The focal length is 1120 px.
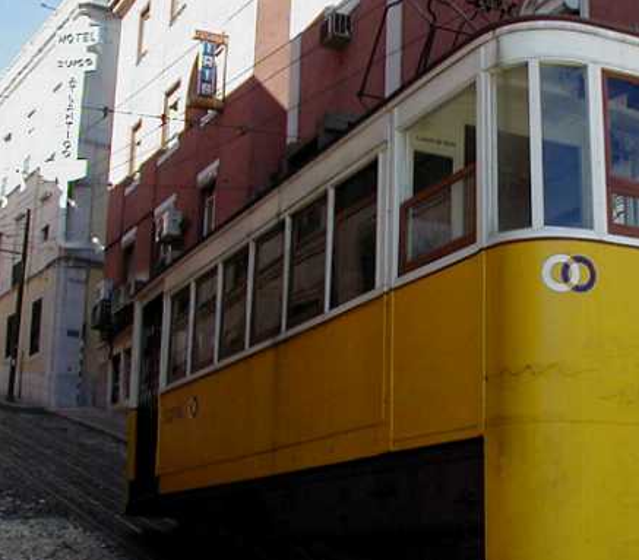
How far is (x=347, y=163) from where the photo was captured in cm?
695

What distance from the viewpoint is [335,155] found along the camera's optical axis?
7.15 m

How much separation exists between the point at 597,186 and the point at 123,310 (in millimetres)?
22003

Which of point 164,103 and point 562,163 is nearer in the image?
point 562,163

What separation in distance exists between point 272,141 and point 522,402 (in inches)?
639

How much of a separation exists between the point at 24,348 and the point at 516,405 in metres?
30.4

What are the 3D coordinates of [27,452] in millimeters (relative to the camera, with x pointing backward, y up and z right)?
(-17710, -2675, -4518)

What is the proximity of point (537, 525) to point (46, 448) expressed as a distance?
14.9 m

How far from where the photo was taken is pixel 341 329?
6.67 metres

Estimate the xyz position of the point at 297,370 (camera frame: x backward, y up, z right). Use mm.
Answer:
(-7238, -583, -139)

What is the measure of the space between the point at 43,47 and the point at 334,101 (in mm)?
22352

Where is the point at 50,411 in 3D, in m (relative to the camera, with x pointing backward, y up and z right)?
(-27.92, -3.22, -6.56)

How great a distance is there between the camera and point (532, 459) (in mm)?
4951

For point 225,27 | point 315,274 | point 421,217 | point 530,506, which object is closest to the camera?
point 530,506

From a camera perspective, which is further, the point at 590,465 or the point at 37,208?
the point at 37,208

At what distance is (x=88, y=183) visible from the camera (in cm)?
3326

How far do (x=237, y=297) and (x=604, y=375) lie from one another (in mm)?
4047

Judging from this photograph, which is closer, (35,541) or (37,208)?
(35,541)

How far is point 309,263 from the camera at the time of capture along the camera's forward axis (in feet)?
24.0

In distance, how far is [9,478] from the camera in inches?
578

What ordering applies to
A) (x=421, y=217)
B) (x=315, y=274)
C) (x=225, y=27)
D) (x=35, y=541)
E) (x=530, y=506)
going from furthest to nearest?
1. (x=225, y=27)
2. (x=35, y=541)
3. (x=315, y=274)
4. (x=421, y=217)
5. (x=530, y=506)

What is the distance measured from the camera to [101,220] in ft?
107

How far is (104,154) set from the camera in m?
34.0
